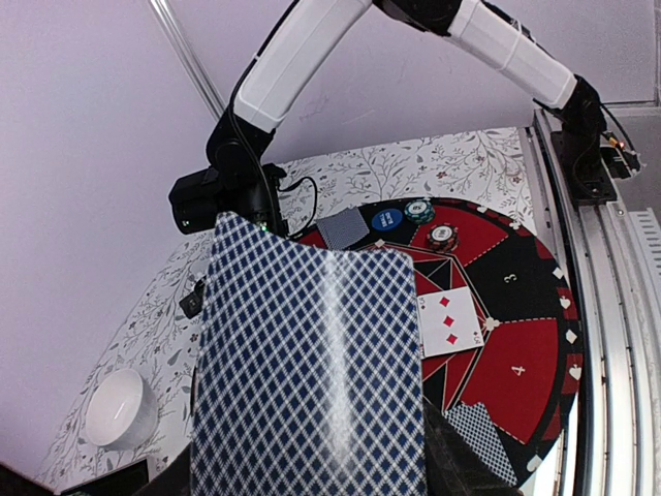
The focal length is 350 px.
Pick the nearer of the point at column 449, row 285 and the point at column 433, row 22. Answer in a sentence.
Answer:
That's the point at column 433, row 22.
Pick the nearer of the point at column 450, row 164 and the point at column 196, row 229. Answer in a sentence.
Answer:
That's the point at column 196, row 229.
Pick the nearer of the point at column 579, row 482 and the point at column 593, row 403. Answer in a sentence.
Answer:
That's the point at column 579, row 482.
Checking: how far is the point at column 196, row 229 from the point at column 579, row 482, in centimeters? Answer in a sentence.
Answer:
That's roughly 47.8 cm.
